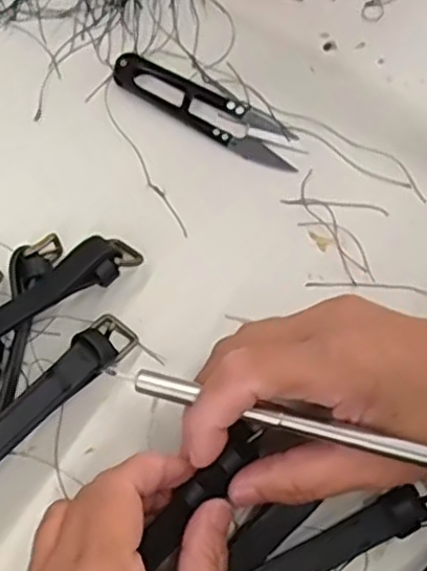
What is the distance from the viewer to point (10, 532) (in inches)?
11.82

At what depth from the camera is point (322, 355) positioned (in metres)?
0.254

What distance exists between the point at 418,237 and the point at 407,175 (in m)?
0.031

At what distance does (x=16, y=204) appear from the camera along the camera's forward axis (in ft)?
1.154

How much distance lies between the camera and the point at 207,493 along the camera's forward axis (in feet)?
0.946

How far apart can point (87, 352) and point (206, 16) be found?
7.11 inches

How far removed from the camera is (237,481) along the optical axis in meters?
0.286

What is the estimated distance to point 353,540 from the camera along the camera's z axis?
296 mm

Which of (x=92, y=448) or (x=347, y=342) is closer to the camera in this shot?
(x=347, y=342)

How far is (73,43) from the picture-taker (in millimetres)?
376

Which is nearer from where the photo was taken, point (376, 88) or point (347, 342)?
point (347, 342)

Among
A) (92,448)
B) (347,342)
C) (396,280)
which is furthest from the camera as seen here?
(396,280)

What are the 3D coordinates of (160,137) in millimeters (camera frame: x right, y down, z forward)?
(-27, -73, 363)

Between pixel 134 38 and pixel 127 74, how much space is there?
23mm

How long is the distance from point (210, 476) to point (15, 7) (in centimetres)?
25.9

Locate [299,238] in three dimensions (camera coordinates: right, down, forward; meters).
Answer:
(0.042, -0.022, 0.355)

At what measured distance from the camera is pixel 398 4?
390 millimetres

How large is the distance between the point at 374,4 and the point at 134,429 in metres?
0.249

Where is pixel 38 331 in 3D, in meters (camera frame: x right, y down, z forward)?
(-0.083, 0.022, 0.330)

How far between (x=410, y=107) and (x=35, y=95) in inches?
7.36

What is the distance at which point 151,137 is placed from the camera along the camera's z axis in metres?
0.362

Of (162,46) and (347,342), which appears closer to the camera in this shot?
(347,342)

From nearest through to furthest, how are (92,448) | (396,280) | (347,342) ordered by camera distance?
1. (347,342)
2. (92,448)
3. (396,280)
